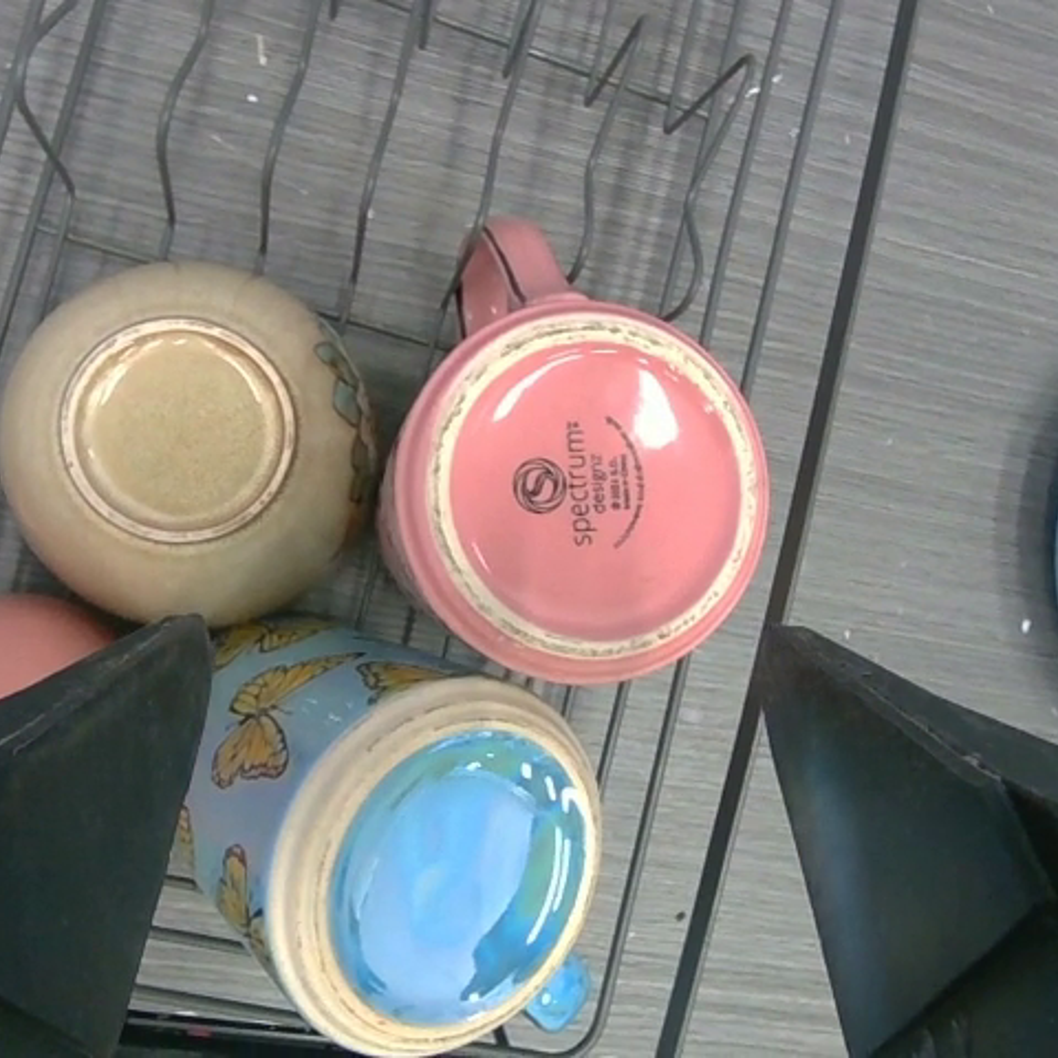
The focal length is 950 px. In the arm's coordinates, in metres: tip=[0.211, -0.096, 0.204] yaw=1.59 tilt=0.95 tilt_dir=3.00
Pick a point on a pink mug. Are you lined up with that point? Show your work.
Pink mug: at (589, 516)
Going straight down, the gripper lands at: (370, 614)
Error right in the picture: about 0.036 m
Error up in the picture: about 0.025 m
Picture right, in the arm's axes = (cos(yaw), sin(yaw)) = (cos(1.59), sin(1.59)) = (-0.019, 1.000)
Picture up, in the arm's axes = (-sin(yaw), cos(yaw)) = (-1.000, -0.019)
Move = error right * picture right + error up * picture up = 0.036 * (-0.019, 1.000) + 0.025 * (-1.000, -0.019) = (-0.026, 0.036) m
New position = tip + move = (0.211, -0.096) + (-0.026, 0.036) = (0.185, -0.060) m
Distance to move = sqrt((-0.026)^2 + 0.036^2) = 0.044 m
Lined up (within 0.02 m)? 0.044 >= 0.02, so no
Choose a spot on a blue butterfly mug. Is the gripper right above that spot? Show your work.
Blue butterfly mug: at (446, 871)
Going straight down, the gripper lands at: (370, 614)
Error right in the picture: about 0.004 m
Error up in the picture: about -0.050 m
Picture right, in the arm's axes = (cos(yaw), sin(yaw)) = (cos(1.59), sin(1.59)) = (-0.019, 1.000)
Picture up, in the arm's axes = (-sin(yaw), cos(yaw)) = (-1.000, -0.019)
Move = error right * picture right + error up * picture up = 0.004 * (-0.019, 1.000) + (-0.050) * (-1.000, -0.019) = (0.050, 0.005) m
New position = tip + move = (0.211, -0.096) + (0.050, 0.005) = (0.261, -0.091) m
Distance to move = sqrt(0.050^2 + 0.005^2) = 0.050 m
Lined up (within 0.02 m)? 0.050 >= 0.02, so no
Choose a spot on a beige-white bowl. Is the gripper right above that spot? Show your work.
Beige-white bowl: at (181, 441)
Going straight down, the gripper lands at: (370, 614)
Error right in the picture: about -0.055 m
Error up in the picture: about 0.046 m
Picture right, in the arm's axes = (cos(yaw), sin(yaw)) = (cos(1.59), sin(1.59)) = (-0.019, 1.000)
Picture up, in the arm's axes = (-sin(yaw), cos(yaw)) = (-1.000, -0.019)
Move = error right * picture right + error up * picture up = -0.055 * (-0.019, 1.000) + 0.046 * (-1.000, -0.019) = (-0.045, -0.056) m
New position = tip + move = (0.211, -0.096) + (-0.045, -0.056) = (0.166, -0.152) m
Distance to move = sqrt((-0.045)^2 + (-0.056)^2) = 0.072 m
Lined up (within 0.02 m)? 0.072 >= 0.02, so no
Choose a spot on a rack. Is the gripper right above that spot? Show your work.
Rack: at (836, 331)
Going straight down, the gripper lands at: (370, 614)
Error right in the picture: about 0.180 m
Error up in the picture: about 0.110 m
Picture right, in the arm's axes = (cos(yaw), sin(yaw)) = (cos(1.59), sin(1.59)) = (-0.019, 1.000)
Picture up, in the arm's axes = (-sin(yaw), cos(yaw)) = (-1.000, -0.019)
Move = error right * picture right + error up * picture up = 0.180 * (-0.019, 1.000) + 0.110 * (-1.000, -0.019) = (-0.113, 0.178) m
New position = tip + move = (0.211, -0.096) + (-0.113, 0.178) = (0.098, 0.082) m
Distance to move = sqrt((-0.113)^2 + 0.178^2) = 0.211 m
Lined up (within 0.02 m)? 0.211 >= 0.02, so no
